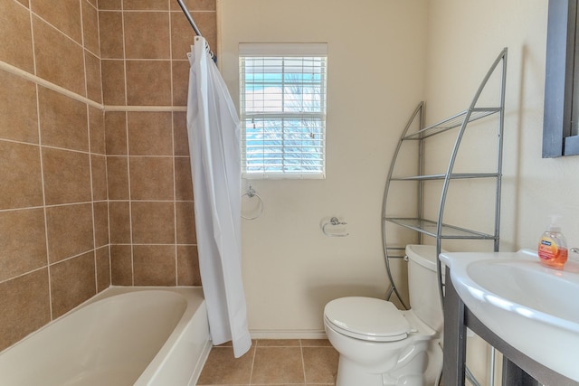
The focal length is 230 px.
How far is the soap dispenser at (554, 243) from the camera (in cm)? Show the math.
Opposite edges: (553, 216), (553, 268)
True size ≈ 15.7 cm
Apparent size = 268 − 216 = 52 px
Distance = focal length × true size ÷ apparent size = 230 × 15.7 ÷ 52 = 69.4 cm
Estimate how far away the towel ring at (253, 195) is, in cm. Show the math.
Opposite edges: (249, 183), (248, 220)
True size ≈ 25.2 cm
Apparent size = √((249 − 248)² + (220 − 183)²) = 37 px
Distance = focal length × true size ÷ apparent size = 230 × 25.2 ÷ 37 = 156.6 cm
